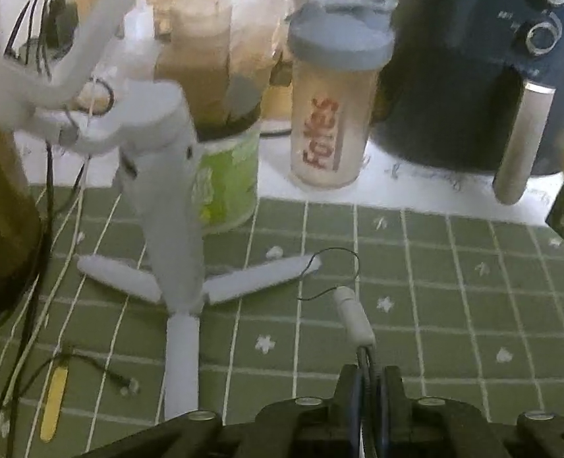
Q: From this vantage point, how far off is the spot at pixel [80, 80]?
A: ~18.4 cm
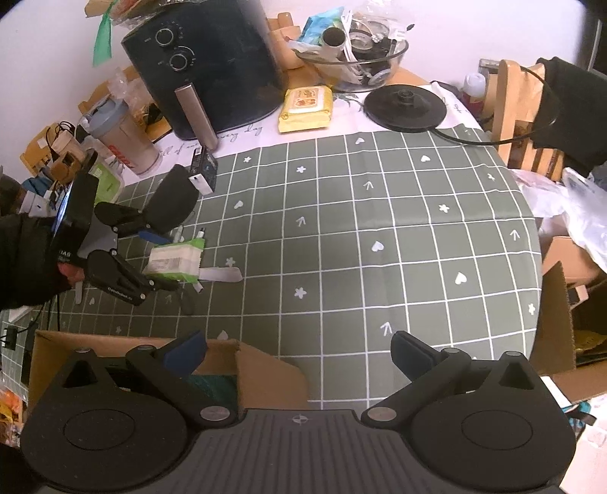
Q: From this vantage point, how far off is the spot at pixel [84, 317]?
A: ~40.5 cm
